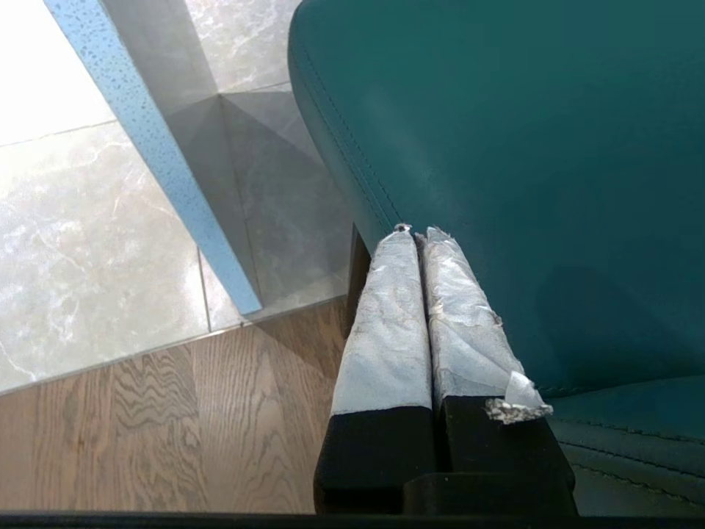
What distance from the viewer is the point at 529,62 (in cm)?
28.2

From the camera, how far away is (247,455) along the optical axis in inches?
29.59

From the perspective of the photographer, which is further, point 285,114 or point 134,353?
point 285,114

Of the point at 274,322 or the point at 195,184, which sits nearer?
the point at 195,184

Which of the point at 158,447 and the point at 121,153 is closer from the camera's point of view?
the point at 158,447

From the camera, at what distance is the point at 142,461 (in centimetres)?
75.7

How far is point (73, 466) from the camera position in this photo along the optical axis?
75.9 cm

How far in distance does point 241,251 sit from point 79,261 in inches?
15.59

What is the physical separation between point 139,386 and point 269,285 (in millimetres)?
277

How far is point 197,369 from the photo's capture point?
82.6cm

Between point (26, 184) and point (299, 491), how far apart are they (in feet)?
2.89

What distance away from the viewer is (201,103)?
0.82 m

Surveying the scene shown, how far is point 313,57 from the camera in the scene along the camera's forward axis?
0.30 metres

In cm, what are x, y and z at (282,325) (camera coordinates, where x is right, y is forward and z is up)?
(-12.3, 86.1, -10.9)

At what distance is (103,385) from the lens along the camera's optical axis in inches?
32.38

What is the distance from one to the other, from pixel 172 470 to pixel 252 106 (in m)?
0.81

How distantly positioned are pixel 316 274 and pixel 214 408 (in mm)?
295

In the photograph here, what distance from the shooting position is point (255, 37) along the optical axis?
1.29m

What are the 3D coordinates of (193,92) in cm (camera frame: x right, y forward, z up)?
(-25.3, 78.2, 27.6)

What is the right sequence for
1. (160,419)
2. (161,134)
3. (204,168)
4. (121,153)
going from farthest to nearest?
(121,153) → (160,419) → (204,168) → (161,134)

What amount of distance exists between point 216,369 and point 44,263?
1.414ft

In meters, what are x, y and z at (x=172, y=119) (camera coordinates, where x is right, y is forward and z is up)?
(-0.197, 0.538, 0.160)

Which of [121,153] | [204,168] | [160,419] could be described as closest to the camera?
[204,168]
